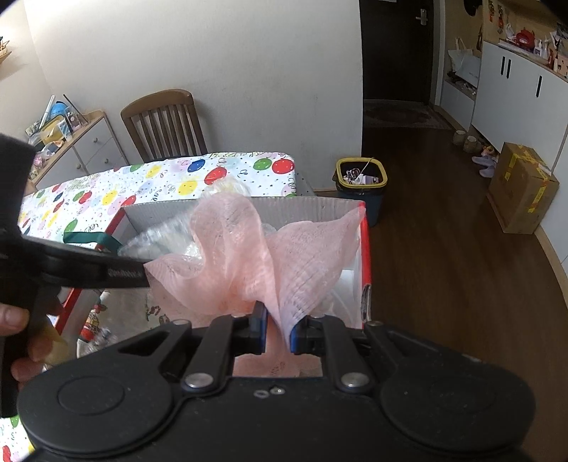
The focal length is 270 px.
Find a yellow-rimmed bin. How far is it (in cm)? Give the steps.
Location: (369, 193)
Opposite edges: (335, 183), (383, 195)
Apparent span = √((383 - 335)² + (195 - 183)²) = 49 px
Physical span ≈ 22.3 cm
Distance from the camera = focal length · physical span / apparent span = 270 · 22.3 / 49 = 122.9 cm
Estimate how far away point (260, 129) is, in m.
1.16
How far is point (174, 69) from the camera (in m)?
0.92
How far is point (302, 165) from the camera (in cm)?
129.7
